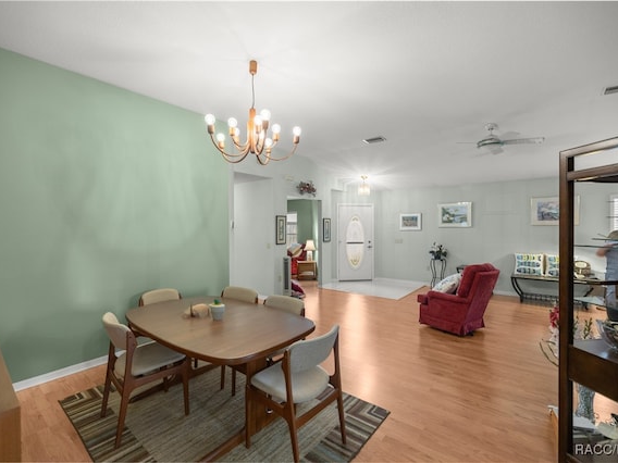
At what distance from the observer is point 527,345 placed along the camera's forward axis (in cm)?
362

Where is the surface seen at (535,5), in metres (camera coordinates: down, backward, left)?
(-1.33, -1.79, -1.34)

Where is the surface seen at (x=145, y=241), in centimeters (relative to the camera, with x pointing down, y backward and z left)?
(11, -316, 172)

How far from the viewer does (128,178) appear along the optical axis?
9.90 feet

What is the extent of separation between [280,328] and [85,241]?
2.03 m

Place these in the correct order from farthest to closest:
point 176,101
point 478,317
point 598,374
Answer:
point 478,317 → point 176,101 → point 598,374

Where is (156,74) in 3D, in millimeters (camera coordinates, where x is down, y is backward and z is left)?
(-1404, -2691, 1366)

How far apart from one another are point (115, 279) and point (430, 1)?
3.39 meters

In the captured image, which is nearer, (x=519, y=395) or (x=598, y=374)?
(x=598, y=374)

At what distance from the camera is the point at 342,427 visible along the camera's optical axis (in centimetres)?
191

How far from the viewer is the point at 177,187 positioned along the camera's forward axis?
11.2 feet

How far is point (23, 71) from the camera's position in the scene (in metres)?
2.42

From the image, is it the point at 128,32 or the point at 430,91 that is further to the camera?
the point at 430,91

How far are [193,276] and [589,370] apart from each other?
3479mm

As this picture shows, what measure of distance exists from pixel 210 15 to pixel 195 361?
111 inches

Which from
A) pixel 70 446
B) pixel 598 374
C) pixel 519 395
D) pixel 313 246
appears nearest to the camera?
pixel 598 374

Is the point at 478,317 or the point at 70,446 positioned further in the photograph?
the point at 478,317

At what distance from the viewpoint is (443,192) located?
24.6ft

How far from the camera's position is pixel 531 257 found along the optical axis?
626 centimetres

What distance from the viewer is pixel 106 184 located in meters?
2.86

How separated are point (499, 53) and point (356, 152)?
293cm

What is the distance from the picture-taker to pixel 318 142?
4649 mm

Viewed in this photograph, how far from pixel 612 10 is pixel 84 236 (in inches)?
165
